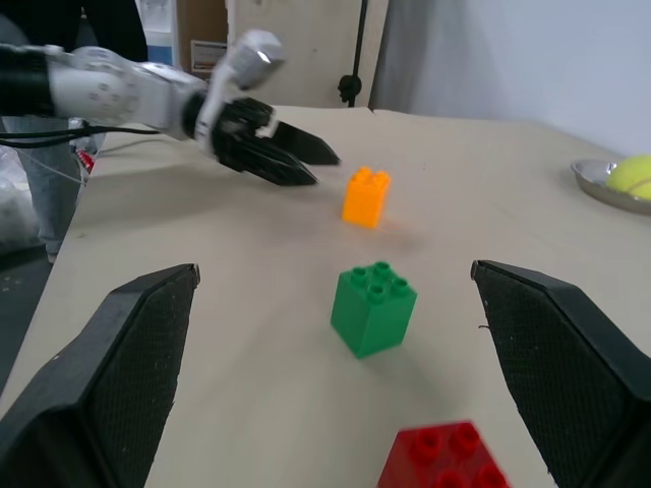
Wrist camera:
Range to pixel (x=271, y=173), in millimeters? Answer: 372 millimeters
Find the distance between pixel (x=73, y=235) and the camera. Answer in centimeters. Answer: 29.1 centimeters
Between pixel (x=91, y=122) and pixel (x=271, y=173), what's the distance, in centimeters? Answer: 16.5 centimeters
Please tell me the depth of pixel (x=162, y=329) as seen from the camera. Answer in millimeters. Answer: 79 millimeters
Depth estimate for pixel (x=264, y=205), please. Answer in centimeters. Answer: 35.8 centimeters
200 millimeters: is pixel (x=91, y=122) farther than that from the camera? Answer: yes
